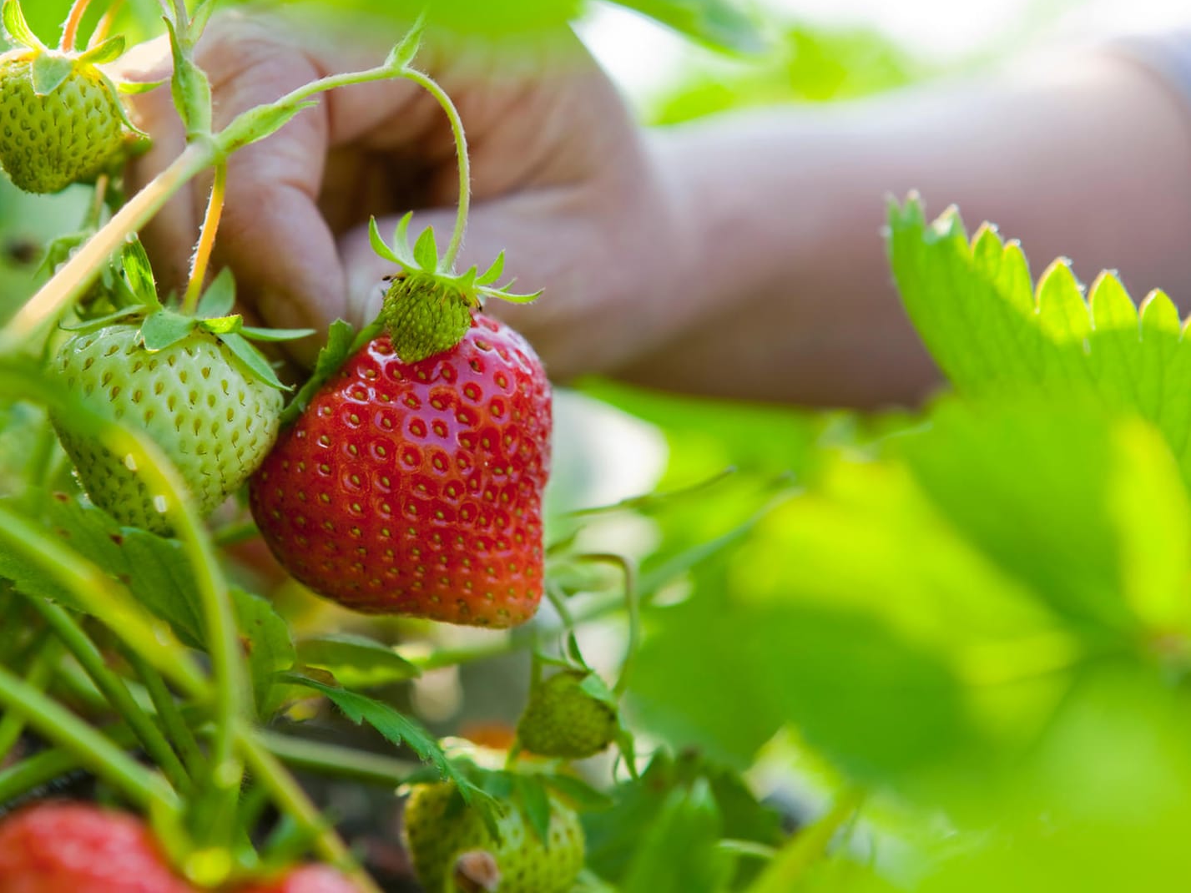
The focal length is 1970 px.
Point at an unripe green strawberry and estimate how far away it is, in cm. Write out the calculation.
Position in the image: (169, 413)
Endpoints: (61, 375), (269, 443)
Size in pixels = √((269 - 61)² + (443 - 375)²) = 219 px
Physical size ≈ 2.9 cm
Depth = focal length · physical size / size in pixels = 1970 · 2.9 / 219 = 26.1 cm
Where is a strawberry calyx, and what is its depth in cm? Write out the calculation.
Position in the image: (185, 325)
Endpoints: (126, 288), (312, 334)
Size in pixels = √((312 - 126)² + (334 - 288)²) = 192 px
Physical size ≈ 2.6 cm
Depth = focal length · physical size / size in pixels = 1970 · 2.6 / 192 = 26.7 cm
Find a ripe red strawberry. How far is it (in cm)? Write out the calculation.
Position in the image: (418, 481)
Endpoints: (299, 578), (545, 381)
Size in pixels = √((545 - 299)² + (578 - 381)²) = 315 px
Physical size ≈ 4.6 cm
Depth = focal length · physical size / size in pixels = 1970 · 4.6 / 315 = 28.8 cm
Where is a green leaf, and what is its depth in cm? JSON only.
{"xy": [113, 557], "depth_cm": 24.8}
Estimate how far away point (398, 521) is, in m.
0.283
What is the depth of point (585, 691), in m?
0.286
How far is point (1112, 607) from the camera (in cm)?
20.9
